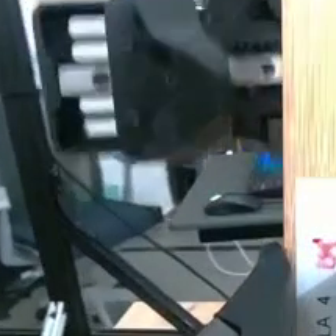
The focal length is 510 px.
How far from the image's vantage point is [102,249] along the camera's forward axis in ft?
2.360

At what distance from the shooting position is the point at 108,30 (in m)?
0.188

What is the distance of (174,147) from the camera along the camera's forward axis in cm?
18.4

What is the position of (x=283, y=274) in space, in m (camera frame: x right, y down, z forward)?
(0.021, 0.019, 0.088)

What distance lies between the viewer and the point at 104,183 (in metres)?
2.966

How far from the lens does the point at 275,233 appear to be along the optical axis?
1.153 m

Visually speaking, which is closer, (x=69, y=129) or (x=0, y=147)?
(x=69, y=129)

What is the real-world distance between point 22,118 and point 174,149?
21.41 inches

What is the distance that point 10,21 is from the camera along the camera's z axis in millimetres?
659

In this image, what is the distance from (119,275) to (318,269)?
0.654 metres

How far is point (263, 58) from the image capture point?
0.651 feet

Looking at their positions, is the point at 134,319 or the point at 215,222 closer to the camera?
the point at 134,319

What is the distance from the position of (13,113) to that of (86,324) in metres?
0.314

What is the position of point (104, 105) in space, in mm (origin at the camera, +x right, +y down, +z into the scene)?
(-23, -23, 197)

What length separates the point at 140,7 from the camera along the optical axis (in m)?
0.182

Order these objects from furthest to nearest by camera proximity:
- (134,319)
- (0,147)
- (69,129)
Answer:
1. (0,147)
2. (134,319)
3. (69,129)

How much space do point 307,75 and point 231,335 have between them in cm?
4.4

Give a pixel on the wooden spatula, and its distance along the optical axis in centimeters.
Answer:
(327, 136), 8.3 centimeters
